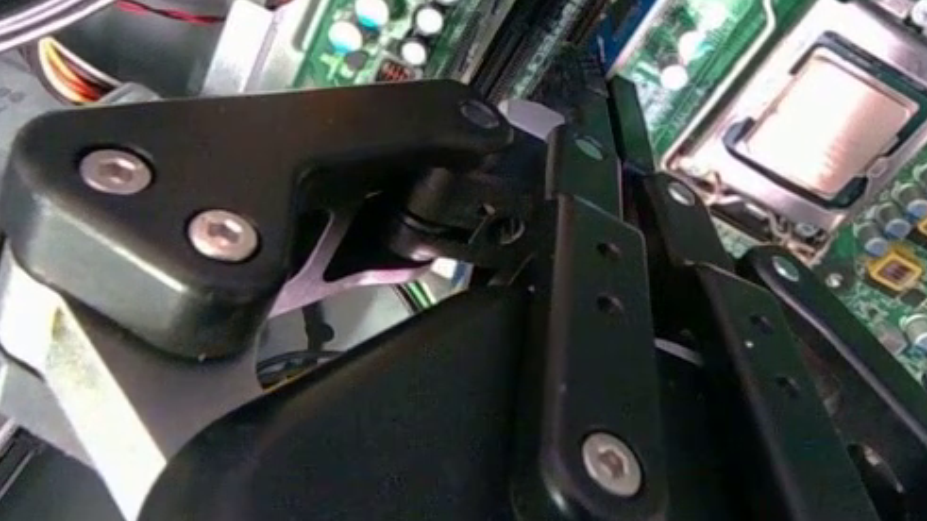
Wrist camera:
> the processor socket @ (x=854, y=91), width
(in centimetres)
5.6
